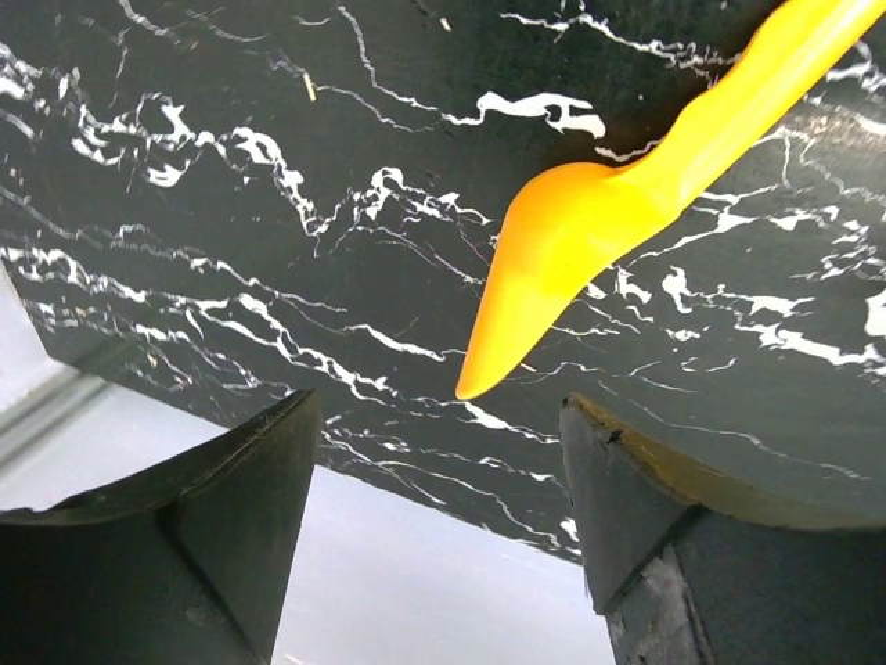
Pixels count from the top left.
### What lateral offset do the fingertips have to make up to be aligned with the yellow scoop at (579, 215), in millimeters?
right 48 mm

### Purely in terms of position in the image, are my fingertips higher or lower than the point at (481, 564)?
higher

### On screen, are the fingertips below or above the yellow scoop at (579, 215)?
below

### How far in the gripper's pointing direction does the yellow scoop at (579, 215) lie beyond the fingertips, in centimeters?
about 7.2 cm

